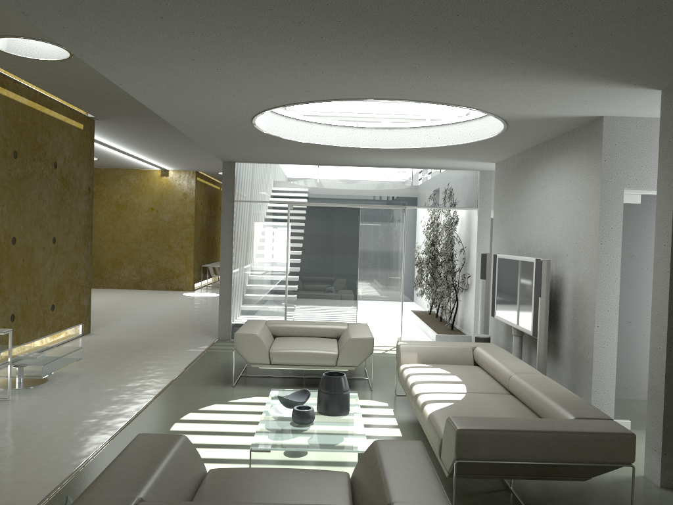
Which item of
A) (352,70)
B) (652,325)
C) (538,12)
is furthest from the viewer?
(652,325)

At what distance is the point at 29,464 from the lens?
13.0 ft

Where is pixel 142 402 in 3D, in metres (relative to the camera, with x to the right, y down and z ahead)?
(-1.83, 1.41, 5.48)

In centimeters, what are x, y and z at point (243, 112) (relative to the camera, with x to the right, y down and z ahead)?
(-83, -125, 523)

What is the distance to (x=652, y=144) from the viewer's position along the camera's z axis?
490 centimetres

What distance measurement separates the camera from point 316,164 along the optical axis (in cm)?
876

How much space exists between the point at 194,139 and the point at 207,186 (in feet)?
35.8

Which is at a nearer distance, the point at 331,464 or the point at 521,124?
the point at 331,464

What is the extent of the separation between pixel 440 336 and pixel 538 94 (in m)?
5.38

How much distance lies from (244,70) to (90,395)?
3631 mm

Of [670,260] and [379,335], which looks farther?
[379,335]

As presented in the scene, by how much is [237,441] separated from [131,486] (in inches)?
87.9

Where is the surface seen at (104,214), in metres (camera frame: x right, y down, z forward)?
(-6.31, -1.03, 15.89)

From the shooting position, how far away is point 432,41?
10.5 ft

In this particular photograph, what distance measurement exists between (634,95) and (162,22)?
10.7 feet

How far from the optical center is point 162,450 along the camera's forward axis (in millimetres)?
2760

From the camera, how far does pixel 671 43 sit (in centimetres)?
310

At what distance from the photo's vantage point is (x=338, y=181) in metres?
8.83

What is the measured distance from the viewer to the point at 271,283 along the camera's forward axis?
886 centimetres

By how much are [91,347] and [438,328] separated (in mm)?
5432

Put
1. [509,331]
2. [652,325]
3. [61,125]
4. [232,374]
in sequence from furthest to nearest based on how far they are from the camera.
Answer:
1. [61,125]
2. [509,331]
3. [232,374]
4. [652,325]

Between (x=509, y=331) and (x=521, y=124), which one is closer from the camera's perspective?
(x=521, y=124)

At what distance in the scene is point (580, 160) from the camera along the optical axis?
5.32 metres
